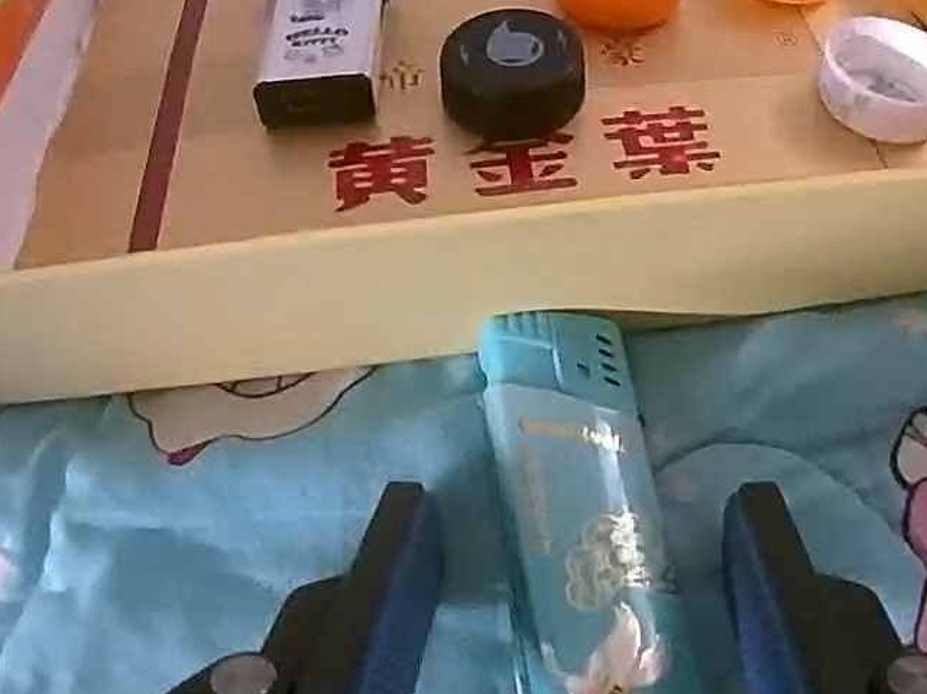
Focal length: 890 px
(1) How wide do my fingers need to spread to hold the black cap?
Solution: roughly 29 millimetres
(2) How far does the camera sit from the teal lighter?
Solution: Depth: 101 millimetres.
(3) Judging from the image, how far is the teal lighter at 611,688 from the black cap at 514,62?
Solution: My estimate is 118 millimetres.
